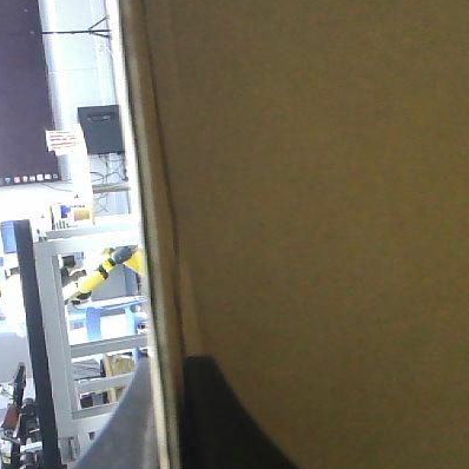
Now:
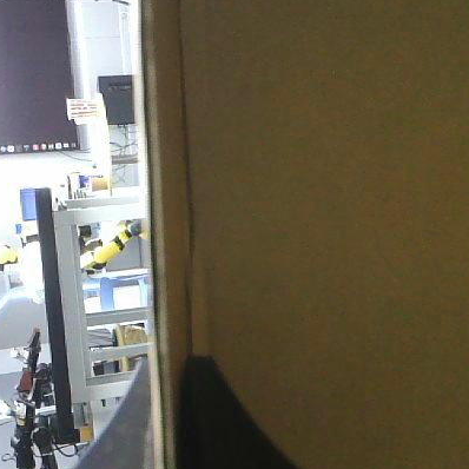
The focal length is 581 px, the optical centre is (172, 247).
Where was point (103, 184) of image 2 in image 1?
[85, 213]
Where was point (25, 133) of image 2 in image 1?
[5, 166]
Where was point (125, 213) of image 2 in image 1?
[108, 242]
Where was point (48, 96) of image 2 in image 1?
[28, 128]
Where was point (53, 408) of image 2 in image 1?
[39, 444]
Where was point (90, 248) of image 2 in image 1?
[74, 278]
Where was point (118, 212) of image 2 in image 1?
[101, 241]
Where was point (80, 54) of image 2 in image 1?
[58, 87]
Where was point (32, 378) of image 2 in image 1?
[17, 414]
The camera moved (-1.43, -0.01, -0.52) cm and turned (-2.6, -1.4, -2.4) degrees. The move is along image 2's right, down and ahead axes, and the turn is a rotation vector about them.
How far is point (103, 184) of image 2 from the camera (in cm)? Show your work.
Same point in image 1: (85, 213)
Lens distortion: small
Corrected for the turn = (85, 213) rotated by (2.6, 1.4, 2.4) degrees = (101, 183)
Disparity in x = 101 - 103 = -2 px, too small to triangulate
Estimated depth ≈ 420.3 cm
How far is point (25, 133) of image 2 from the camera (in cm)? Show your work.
Same point in image 1: (5, 166)
Lens distortion: small
Corrected for the turn = (5, 166) rotated by (2.6, 1.4, 2.4) degrees = (23, 133)
Disparity in x = 23 - 25 = -2 px, too small to triangulate
Estimated depth ≈ 500.7 cm
